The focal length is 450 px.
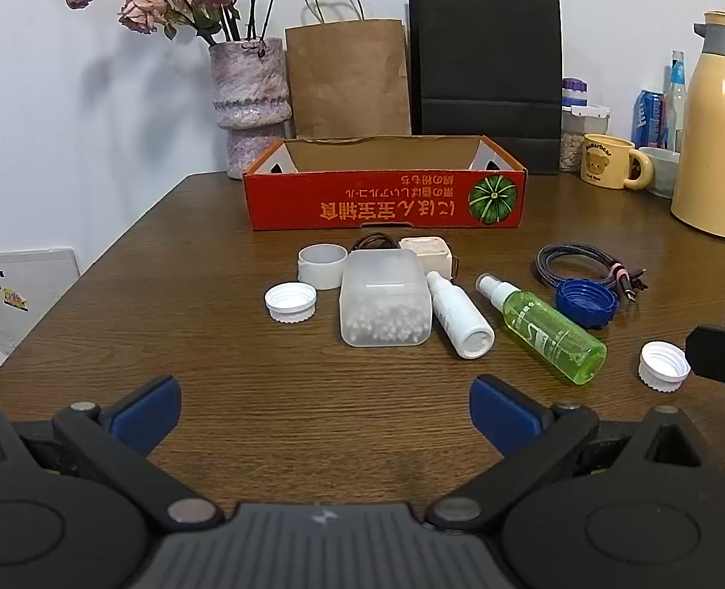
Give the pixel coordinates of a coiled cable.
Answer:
[581, 265]

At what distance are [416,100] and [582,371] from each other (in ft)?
1.960

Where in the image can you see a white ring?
[323,265]

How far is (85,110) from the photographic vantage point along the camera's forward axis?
0.770 meters

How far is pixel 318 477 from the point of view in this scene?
0.232 meters

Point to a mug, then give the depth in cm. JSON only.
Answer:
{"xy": [610, 161], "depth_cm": 66.5}

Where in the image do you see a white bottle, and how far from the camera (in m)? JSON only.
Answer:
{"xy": [457, 314], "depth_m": 0.322}

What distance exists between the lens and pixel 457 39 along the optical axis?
65.0cm

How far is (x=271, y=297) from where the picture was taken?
0.366 metres

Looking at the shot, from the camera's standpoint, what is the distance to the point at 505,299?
0.343 meters

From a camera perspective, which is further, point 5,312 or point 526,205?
point 5,312

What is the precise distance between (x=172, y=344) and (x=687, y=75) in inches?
44.64

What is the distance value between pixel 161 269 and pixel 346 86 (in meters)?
0.468

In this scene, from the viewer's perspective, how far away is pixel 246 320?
1.208ft

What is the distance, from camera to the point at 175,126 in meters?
0.808

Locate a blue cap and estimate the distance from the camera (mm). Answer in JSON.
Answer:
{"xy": [586, 304], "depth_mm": 353}

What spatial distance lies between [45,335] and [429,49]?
675mm

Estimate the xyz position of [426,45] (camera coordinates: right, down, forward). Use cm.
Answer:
(11.1, -40.2, 65.5)

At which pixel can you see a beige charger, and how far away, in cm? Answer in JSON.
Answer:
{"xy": [426, 253], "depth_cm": 39.5}

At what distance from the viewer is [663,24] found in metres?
0.704

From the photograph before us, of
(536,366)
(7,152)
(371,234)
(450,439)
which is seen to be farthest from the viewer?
(7,152)

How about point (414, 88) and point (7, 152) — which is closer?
point (414, 88)

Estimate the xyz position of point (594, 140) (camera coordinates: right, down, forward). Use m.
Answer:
(0.408, -0.259, 0.684)
